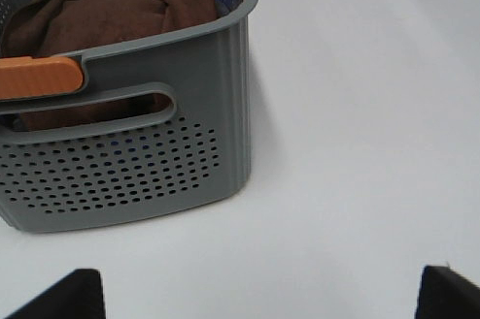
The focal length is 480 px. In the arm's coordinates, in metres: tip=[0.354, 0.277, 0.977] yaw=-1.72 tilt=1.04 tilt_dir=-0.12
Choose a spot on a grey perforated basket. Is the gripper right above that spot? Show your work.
Grey perforated basket: at (117, 158)
Where the gripper would land: below the image
Gap right in the image ≈ -0.112 m
Gap up in the image ≈ 0.186 m
Image right, in the arm's axes = (cos(yaw), sin(yaw)) = (cos(-1.72), sin(-1.72)) = (-0.149, -0.989)
Image up, in the arm's axes = (-sin(yaw), cos(yaw)) = (0.989, -0.149)
Move = gap right × image right + gap up × image up = -0.112 × (-0.149, -0.989) + 0.186 × (0.989, -0.149) = (0.201, 0.083) m
New position = tip + move = (0.354, 0.277) + (0.201, 0.083) = (0.555, 0.360) m
Distance to move = √(0.201² + 0.083²) = 0.217 m
Lined up (within 0.02 m)? 0.217 ≥ 0.02, so no
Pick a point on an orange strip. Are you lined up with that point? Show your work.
Orange strip: at (14, 78)
Where the gripper would land: below the image
Gap right in the image ≈ -0.144 m
Gap up in the image ≈ 0.169 m
Image right, in the arm's axes = (cos(yaw), sin(yaw)) = (cos(-1.72), sin(-1.72)) = (-0.149, -0.989)
Image up, in the arm's axes = (-sin(yaw), cos(yaw)) = (0.989, -0.149)
Move = gap right × image right + gap up × image up = -0.144 × (-0.149, -0.989) + 0.169 × (0.989, -0.149) = (0.189, 0.117) m
New position = tip + move = (0.354, 0.277) + (0.189, 0.117) = (0.543, 0.394) m
Distance to move = √(0.189² + 0.117²) = 0.222 m
Lined up (within 0.02 m)? 0.222 ≥ 0.02, so no
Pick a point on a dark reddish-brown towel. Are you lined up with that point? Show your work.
Dark reddish-brown towel: at (111, 14)
Where the gripper would land: below the image
Gap right in the image ≈ -0.132 m
Gap up in the image ≈ 0.322 m
Image right, in the arm's axes = (cos(yaw), sin(yaw)) = (cos(-1.72), sin(-1.72)) = (-0.149, -0.989)
Image up, in the arm's axes = (-sin(yaw), cos(yaw)) = (0.989, -0.149)
Move = gap right × image right + gap up × image up = -0.132 × (-0.149, -0.989) + 0.322 × (0.989, -0.149) = (0.338, 0.083) m
New position = tip + move = (0.354, 0.277) + (0.338, 0.083) = (0.692, 0.360) m
Distance to move = √(0.338² + 0.083²) = 0.348 m
Lined up (within 0.02 m)? 0.348 ≥ 0.02, so no
